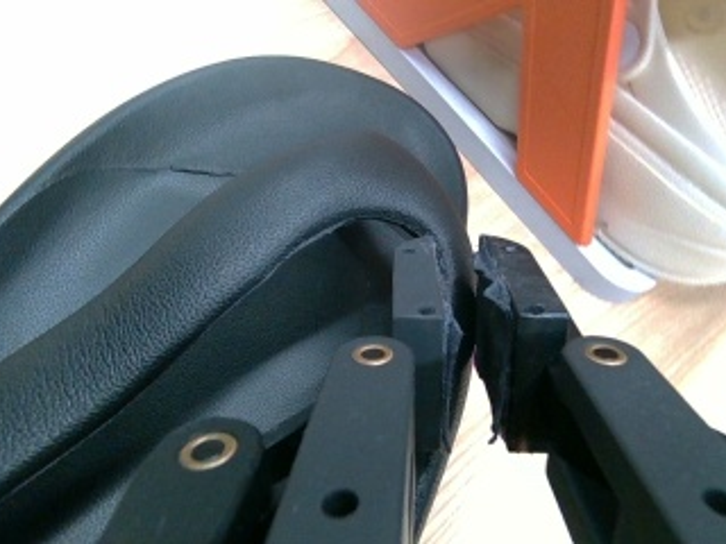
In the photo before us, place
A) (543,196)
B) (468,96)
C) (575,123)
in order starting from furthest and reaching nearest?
(468,96) → (543,196) → (575,123)

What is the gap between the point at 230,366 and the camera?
0.114 m

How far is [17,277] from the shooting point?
11.2 cm

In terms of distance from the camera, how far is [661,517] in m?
0.045

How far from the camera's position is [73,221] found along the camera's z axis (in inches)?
4.95

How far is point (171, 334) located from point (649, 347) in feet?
0.590

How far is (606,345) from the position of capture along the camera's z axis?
7.0 centimetres

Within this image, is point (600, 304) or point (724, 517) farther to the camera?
point (600, 304)

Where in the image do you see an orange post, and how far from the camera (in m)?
(568, 116), 0.157 m

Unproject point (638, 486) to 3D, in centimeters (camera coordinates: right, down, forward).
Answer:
(2.9, 2.3, 4.9)

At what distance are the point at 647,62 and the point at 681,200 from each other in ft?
0.153

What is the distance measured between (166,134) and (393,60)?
100mm

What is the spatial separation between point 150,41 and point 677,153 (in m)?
0.186

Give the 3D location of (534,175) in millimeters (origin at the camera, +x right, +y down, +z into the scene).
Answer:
(64, -36, 178)

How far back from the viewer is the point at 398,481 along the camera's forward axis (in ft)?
0.170

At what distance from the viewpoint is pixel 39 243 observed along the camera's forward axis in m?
0.118

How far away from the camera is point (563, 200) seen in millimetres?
174

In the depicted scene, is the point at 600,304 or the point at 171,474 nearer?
the point at 171,474
